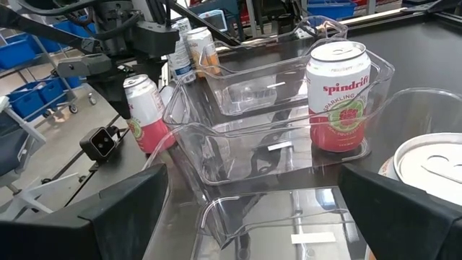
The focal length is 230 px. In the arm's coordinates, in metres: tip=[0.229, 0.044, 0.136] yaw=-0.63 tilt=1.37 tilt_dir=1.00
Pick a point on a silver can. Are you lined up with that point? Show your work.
Silver can: at (339, 63)
Spot straight below the gripper: below the image
Offset right in the image ~ 0.096 m
Offset up in the image ~ 0.153 m
Image right, in the arm's axes = (cos(yaw), sin(yaw)) = (cos(-0.63), sin(-0.63)) = (0.808, -0.589)
Image up, in the arm's axes = (-sin(yaw), cos(yaw)) = (0.589, 0.808)
Move = offset right * image right + offset up * image up = 0.096 * (0.808, -0.589) + 0.153 * (0.589, 0.808) = (0.168, 0.067) m
New position = tip + move = (0.229, 0.044) + (0.168, 0.067) = (0.397, 0.111) m
Distance to move = sqrt(0.168**2 + 0.067**2) = 0.181 m
Lined up (within 0.02 m)? 0.181 >= 0.02, so no
